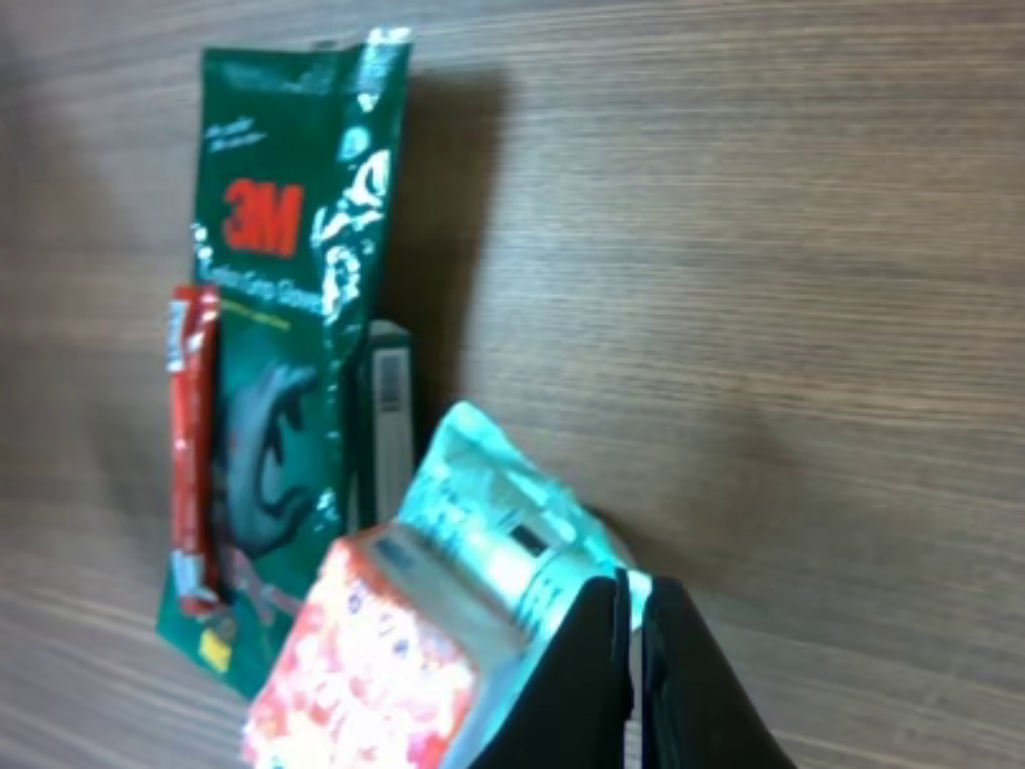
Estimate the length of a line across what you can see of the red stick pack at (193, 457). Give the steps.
Physical size ≈ 15.1 cm
Opposite edges: (192, 288), (195, 615)
Size in the image = √((195 − 192)² + (615 − 288)²) = 327 px
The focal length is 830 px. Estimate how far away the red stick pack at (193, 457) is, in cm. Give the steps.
Distance from the camera = focal length × physical size / size in the image = 830 × 15.1 / 327 = 38.3 cm
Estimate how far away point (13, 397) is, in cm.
44.5
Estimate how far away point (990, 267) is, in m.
0.275
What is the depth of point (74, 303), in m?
0.428
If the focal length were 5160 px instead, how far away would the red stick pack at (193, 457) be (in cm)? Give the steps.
Distance from the camera = focal length × physical size / size in the image = 5160 × 15.1 / 327 = 238.3 cm
